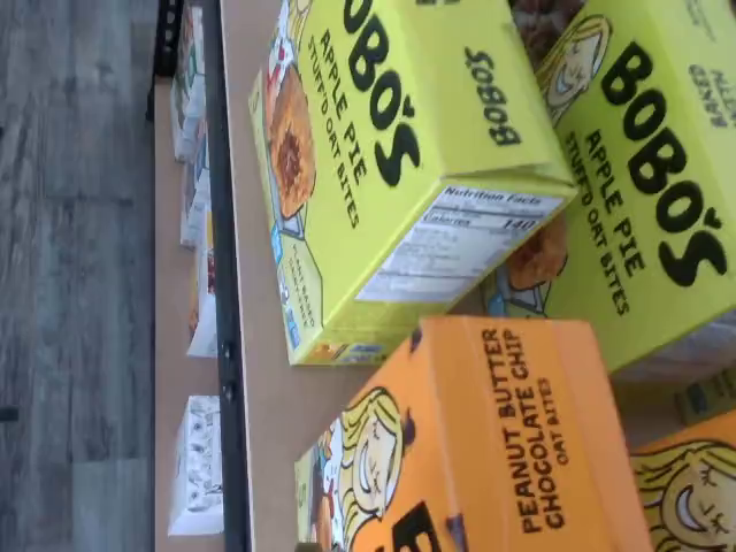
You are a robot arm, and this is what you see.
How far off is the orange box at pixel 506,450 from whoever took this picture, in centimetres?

Approx. 15.7 cm.

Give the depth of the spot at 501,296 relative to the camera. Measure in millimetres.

Approx. 339 mm.

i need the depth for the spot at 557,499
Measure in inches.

Approx. 6.1 in.

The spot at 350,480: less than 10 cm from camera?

No.

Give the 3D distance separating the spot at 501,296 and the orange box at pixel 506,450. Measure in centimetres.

Approx. 18.8 cm.

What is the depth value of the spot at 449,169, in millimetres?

Approx. 190 mm.

